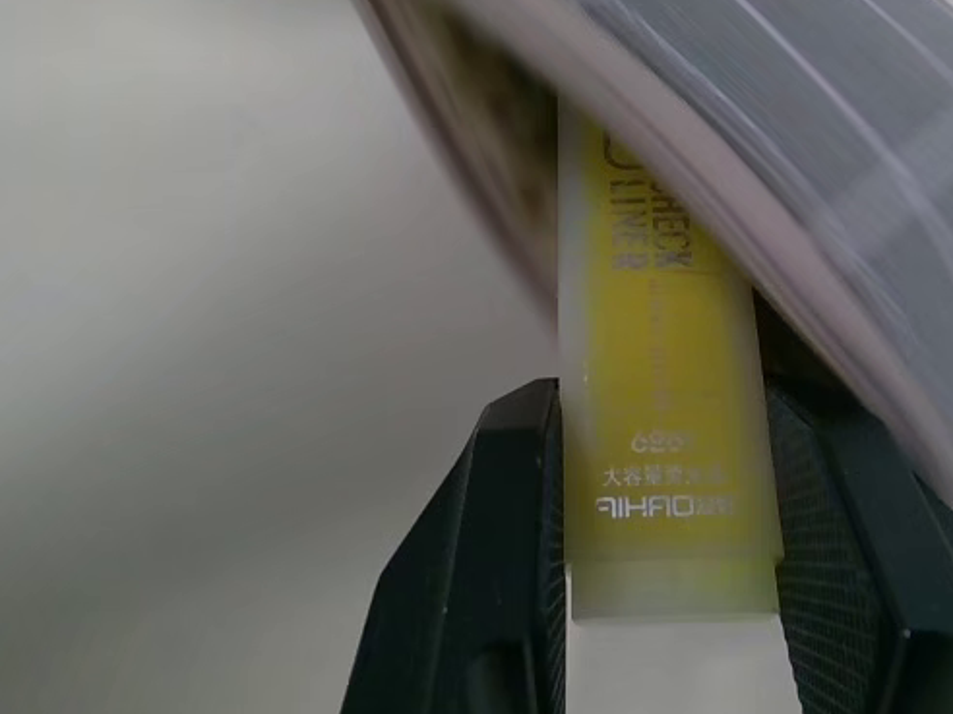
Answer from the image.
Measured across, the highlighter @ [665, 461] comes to 2 centimeters.
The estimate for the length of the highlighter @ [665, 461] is 5 centimeters.
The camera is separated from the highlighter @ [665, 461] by 8 centimeters.
